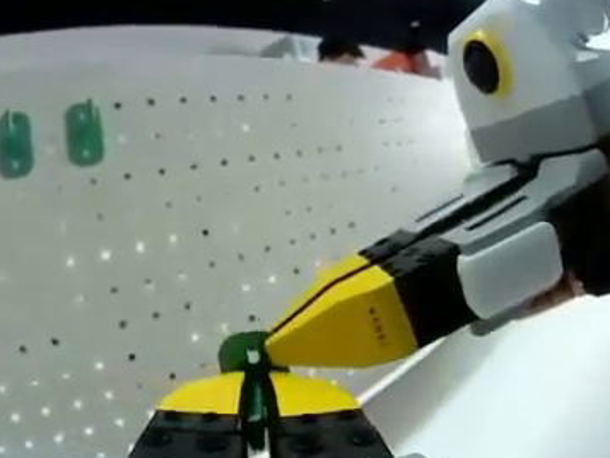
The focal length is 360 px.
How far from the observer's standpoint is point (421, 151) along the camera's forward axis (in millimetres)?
446

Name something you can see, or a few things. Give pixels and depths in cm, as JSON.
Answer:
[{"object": "white pegboard", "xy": [142, 281], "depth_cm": 23.5}]

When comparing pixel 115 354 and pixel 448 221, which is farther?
pixel 115 354

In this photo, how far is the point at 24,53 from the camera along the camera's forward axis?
1847 mm

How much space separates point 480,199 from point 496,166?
30 millimetres

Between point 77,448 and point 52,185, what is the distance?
0.199 meters

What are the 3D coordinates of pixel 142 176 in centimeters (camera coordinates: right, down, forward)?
(-11.3, -3.6, 23.4)

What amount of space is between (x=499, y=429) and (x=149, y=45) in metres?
3.068

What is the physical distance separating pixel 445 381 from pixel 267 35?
342.4 cm

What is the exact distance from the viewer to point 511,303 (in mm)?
93

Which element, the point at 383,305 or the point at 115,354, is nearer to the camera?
the point at 383,305

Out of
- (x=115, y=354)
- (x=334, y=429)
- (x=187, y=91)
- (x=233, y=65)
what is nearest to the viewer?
(x=334, y=429)

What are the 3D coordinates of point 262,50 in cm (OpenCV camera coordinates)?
(-35.9, -164.5, 305.7)

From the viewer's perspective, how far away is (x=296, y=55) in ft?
8.857

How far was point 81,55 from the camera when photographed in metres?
2.119

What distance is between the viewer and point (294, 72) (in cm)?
31.8

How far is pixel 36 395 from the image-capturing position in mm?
182

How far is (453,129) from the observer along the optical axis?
20.10 inches
